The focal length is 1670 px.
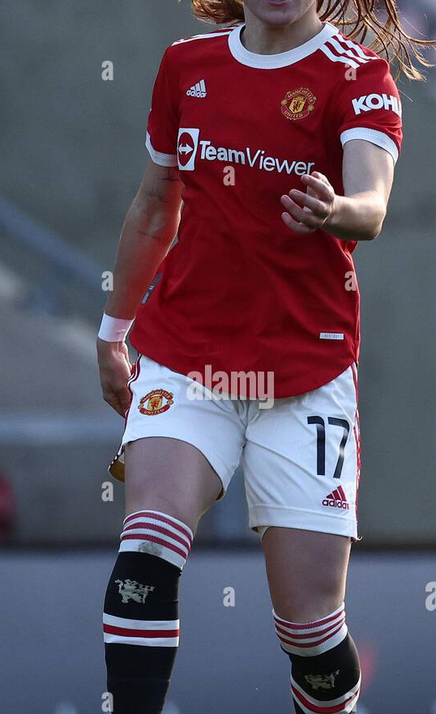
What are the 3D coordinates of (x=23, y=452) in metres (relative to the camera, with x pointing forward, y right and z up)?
(9.82, -1.14, -0.56)

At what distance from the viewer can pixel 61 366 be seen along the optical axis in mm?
9857

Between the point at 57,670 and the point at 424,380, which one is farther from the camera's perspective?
the point at 424,380

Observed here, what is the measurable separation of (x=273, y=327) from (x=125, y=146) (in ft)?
23.8

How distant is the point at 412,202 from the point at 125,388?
263 inches

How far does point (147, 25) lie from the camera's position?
10.6 m

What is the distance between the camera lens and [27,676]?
6379mm

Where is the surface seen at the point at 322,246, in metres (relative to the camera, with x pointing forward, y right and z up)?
(3.52, 0.22, 0.23)

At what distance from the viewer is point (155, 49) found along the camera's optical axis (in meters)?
10.6

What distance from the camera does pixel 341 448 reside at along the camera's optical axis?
139 inches

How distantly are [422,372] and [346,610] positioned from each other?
12.5 feet

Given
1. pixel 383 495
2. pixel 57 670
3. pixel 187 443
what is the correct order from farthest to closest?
pixel 383 495 → pixel 57 670 → pixel 187 443

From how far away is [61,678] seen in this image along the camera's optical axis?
6374 mm

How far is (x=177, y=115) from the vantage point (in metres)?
3.68

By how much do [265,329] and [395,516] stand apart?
6806 millimetres

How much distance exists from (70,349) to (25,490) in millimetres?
874

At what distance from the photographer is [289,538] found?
11.3ft

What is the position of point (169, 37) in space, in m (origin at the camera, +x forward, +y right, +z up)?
(10.51, -0.30, 1.99)

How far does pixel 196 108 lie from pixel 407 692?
3577 mm

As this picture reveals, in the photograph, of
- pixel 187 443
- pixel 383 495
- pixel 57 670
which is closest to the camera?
pixel 187 443

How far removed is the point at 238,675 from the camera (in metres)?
6.45

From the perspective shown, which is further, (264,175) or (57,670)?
(57,670)

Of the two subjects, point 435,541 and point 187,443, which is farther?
point 435,541
